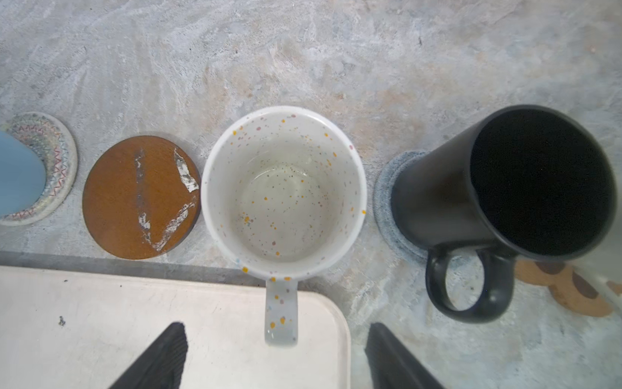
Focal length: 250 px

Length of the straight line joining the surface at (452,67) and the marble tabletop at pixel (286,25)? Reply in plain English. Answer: Estimated: 180 mm.
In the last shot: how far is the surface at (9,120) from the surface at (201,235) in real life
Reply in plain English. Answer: Looks like 226 mm.
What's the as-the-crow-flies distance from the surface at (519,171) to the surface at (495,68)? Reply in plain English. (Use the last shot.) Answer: Roughly 139 mm.
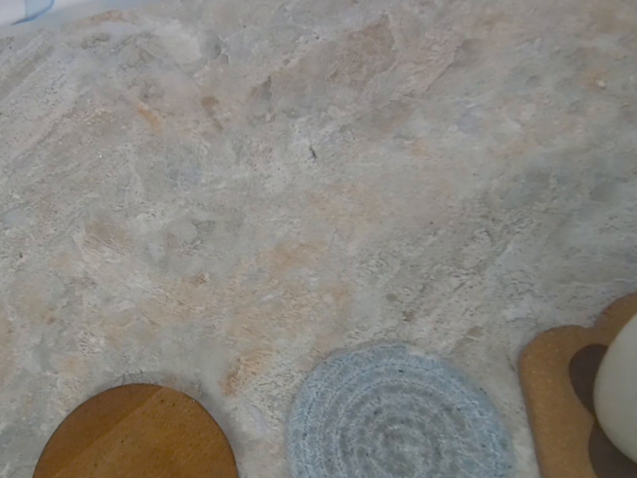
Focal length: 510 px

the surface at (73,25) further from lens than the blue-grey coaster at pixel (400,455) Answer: Yes
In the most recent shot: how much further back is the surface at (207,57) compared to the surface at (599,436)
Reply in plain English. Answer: About 117 mm further away.
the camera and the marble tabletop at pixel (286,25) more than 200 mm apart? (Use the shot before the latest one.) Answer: Yes
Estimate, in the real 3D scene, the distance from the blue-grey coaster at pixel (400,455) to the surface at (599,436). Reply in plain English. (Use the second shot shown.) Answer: Roughly 92 mm.
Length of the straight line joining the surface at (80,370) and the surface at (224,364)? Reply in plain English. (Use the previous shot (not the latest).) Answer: About 125 mm, straight-line.
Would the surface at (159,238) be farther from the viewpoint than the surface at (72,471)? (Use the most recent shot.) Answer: Yes
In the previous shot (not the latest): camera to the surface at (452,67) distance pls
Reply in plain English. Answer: Looks like 284 mm.
